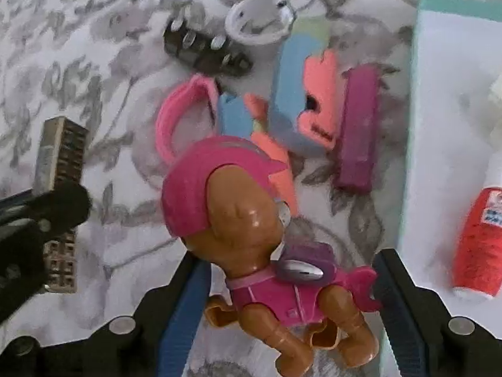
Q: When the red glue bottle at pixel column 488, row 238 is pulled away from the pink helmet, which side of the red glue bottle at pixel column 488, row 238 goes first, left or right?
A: right
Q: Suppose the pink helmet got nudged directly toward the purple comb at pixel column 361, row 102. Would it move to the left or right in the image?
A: right
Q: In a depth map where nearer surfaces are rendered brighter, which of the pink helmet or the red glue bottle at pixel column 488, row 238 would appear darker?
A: the red glue bottle
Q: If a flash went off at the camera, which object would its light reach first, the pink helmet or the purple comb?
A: the pink helmet
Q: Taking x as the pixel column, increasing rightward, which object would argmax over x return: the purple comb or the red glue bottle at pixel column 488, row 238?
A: the red glue bottle
